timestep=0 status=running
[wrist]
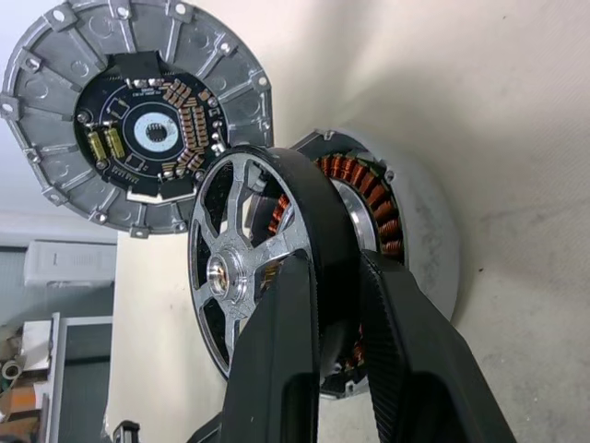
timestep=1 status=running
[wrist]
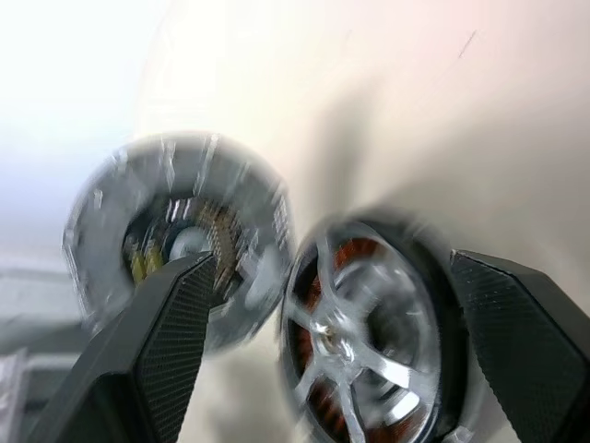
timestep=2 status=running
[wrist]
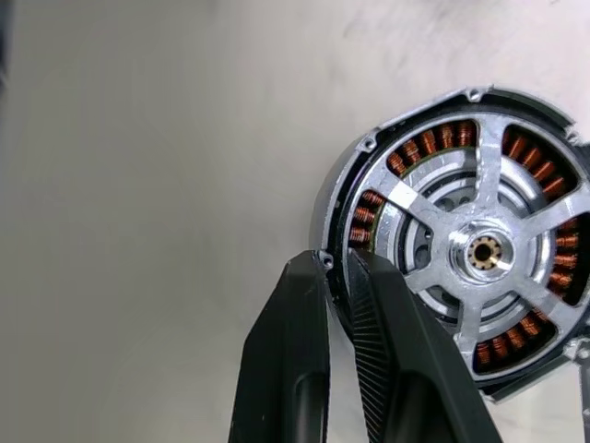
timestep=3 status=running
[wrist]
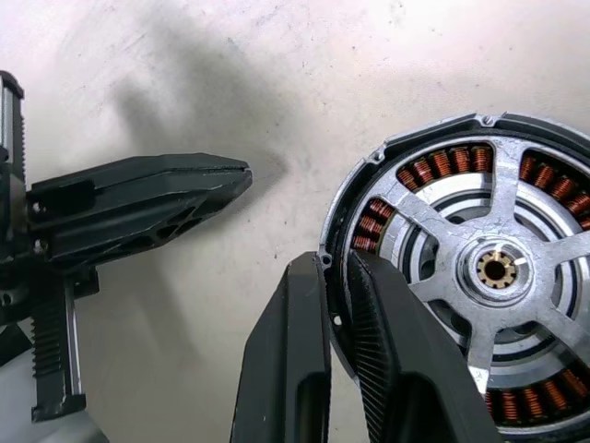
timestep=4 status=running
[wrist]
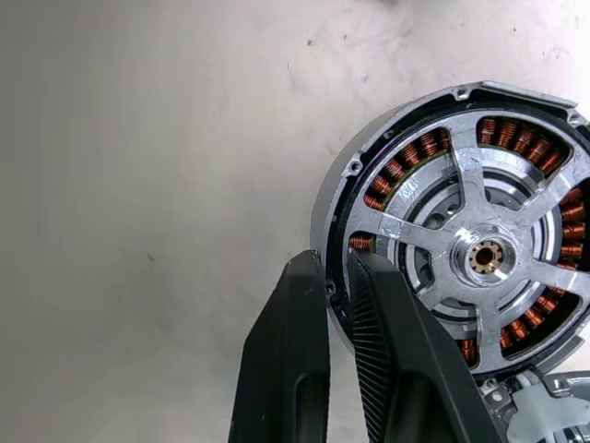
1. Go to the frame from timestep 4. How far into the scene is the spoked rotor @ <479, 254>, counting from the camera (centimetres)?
Approximately 10 centimeters.
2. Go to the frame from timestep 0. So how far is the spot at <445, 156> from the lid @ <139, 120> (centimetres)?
Approximately 11 centimeters.
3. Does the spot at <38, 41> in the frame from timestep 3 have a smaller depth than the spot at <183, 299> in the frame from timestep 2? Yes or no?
No.
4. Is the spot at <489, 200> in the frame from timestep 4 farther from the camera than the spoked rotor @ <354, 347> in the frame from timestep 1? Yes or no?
No.
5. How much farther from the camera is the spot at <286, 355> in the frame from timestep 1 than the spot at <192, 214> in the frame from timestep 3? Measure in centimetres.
3 centimeters.
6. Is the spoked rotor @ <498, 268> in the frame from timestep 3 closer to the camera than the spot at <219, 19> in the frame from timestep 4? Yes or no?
Yes.
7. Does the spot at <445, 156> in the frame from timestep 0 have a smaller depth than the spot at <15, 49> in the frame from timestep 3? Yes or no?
Yes.
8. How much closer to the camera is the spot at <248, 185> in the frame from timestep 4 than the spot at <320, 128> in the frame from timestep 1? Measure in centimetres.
10 centimeters.
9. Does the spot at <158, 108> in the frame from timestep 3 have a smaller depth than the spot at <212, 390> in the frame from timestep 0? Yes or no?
Yes.
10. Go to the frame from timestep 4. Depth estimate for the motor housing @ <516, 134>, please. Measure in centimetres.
Approximately 10 centimeters.
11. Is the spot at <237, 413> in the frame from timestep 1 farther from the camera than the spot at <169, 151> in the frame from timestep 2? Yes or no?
Yes.
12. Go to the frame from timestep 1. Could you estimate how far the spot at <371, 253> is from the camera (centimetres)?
Approximately 14 centimeters.
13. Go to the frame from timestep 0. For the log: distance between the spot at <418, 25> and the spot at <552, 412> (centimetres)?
Approximately 14 centimeters.
